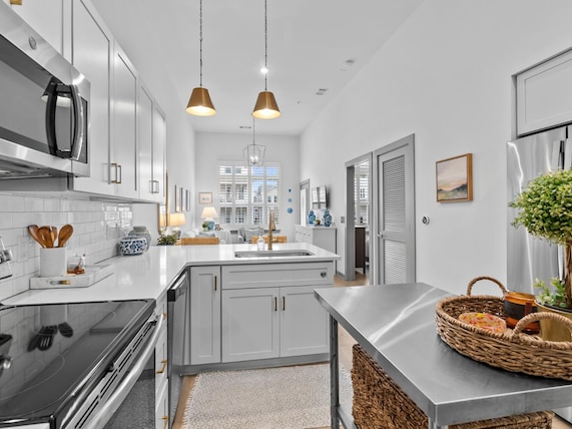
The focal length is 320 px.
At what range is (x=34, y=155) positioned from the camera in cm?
96

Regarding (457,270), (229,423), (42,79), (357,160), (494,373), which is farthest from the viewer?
(357,160)

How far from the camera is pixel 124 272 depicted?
6.61 ft

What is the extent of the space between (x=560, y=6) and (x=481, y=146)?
0.98 meters

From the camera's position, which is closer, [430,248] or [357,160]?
[430,248]

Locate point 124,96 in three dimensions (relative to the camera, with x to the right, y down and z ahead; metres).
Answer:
(-1.01, -0.74, 2.01)

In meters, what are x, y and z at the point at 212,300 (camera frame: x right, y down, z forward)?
(-0.56, 0.66, 2.47)

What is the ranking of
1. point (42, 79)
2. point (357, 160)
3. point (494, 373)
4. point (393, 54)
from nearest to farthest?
point (494, 373), point (42, 79), point (393, 54), point (357, 160)

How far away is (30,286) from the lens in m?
1.55

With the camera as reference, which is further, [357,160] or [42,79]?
[357,160]

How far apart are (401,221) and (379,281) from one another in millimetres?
1024

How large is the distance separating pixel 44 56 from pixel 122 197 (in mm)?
1081

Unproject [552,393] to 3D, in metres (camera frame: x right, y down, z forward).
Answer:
(0.51, 0.34, 0.62)

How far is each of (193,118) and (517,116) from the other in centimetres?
699

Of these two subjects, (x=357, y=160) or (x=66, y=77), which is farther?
(x=357, y=160)

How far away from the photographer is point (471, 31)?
2.74 meters

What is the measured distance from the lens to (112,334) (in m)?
0.99

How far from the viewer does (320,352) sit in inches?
104

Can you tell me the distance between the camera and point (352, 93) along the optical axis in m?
5.41

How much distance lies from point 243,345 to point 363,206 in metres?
5.94

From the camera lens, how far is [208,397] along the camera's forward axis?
7.26 feet

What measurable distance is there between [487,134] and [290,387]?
8.13 feet

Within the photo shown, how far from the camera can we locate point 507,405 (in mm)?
601
